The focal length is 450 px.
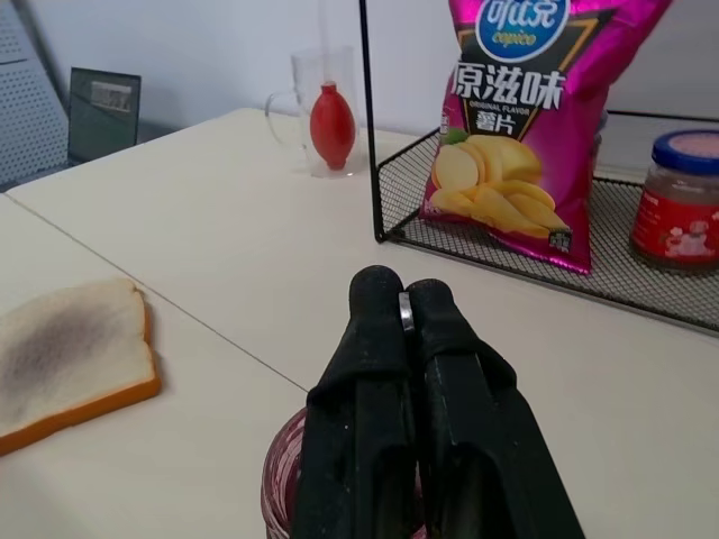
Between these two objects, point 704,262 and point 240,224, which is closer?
point 704,262

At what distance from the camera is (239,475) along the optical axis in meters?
0.208

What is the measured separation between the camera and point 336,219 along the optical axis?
0.413m

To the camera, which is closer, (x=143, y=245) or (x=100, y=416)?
(x=100, y=416)

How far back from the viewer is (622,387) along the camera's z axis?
231 mm

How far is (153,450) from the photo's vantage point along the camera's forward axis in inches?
8.78

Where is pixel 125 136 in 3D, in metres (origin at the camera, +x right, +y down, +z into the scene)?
(-0.490, -0.282, 0.916)

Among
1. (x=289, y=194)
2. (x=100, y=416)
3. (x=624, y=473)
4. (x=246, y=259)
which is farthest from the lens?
(x=289, y=194)

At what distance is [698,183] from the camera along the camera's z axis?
26.8cm

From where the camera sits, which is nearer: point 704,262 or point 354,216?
point 704,262

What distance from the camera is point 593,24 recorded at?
247 mm

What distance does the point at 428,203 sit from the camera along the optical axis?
0.362 meters

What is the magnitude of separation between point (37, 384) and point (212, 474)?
12.8 cm

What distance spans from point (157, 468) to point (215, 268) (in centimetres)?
17.7

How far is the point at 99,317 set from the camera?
298 mm

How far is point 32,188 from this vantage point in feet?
1.850

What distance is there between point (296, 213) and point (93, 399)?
0.799ft

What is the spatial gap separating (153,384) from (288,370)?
0.077m

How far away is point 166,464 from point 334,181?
342 millimetres

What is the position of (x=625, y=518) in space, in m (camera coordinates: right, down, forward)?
(0.110, 0.102, 0.178)

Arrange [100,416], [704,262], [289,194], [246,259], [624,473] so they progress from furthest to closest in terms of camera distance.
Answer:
[289,194], [246,259], [704,262], [100,416], [624,473]

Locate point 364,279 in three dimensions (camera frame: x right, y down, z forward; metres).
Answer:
(0.002, 0.002, 0.096)

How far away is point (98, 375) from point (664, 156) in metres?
0.374
